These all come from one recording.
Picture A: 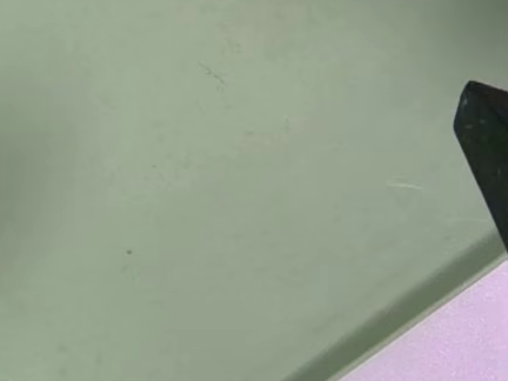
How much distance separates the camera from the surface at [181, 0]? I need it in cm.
About 30.7 cm.

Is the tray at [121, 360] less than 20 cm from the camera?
No.

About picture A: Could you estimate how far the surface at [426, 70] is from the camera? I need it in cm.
About 31.9 cm.

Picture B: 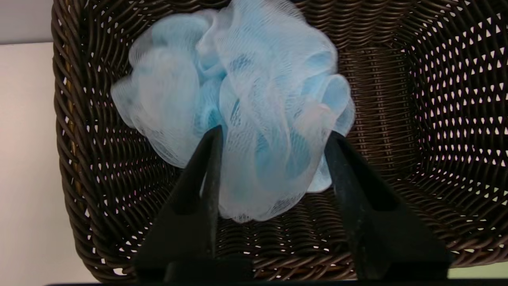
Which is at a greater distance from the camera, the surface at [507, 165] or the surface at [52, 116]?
The surface at [52, 116].

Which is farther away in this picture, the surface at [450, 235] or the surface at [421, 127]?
The surface at [421, 127].

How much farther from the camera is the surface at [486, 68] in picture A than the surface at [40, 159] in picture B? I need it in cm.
6.6 cm.

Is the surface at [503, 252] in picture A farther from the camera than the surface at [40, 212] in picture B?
Yes.

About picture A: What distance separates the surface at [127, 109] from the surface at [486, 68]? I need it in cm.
About 14.5 cm.

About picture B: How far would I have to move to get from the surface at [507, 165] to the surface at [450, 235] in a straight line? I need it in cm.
About 6.9 cm.

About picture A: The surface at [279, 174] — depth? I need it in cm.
About 31.6 cm.

